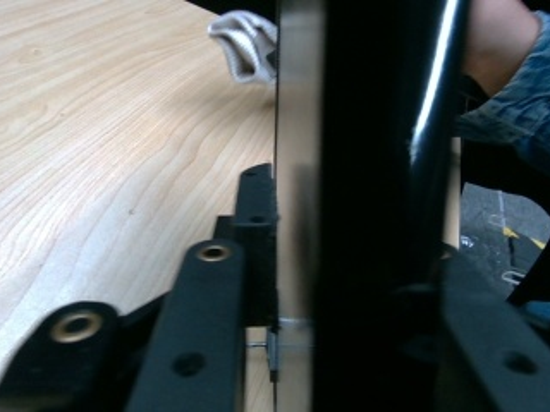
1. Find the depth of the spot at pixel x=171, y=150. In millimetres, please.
301
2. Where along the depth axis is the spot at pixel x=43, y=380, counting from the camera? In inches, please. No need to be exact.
2
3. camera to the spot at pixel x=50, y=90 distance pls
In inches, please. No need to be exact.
12
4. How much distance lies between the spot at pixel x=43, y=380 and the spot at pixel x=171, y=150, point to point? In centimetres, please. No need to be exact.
26
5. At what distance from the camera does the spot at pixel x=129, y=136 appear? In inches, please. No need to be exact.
12
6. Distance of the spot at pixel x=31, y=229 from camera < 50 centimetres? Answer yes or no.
yes
